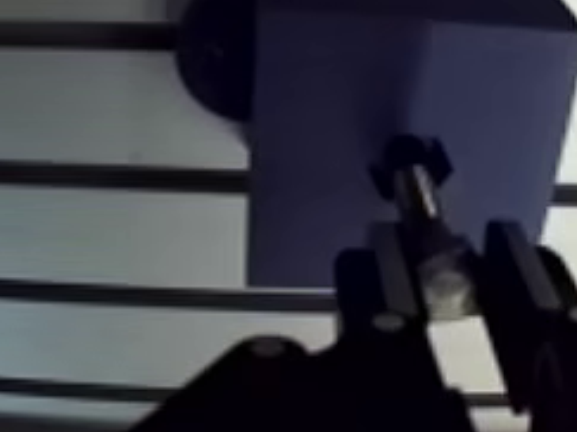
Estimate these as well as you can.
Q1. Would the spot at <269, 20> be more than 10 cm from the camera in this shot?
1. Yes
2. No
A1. 1. Yes

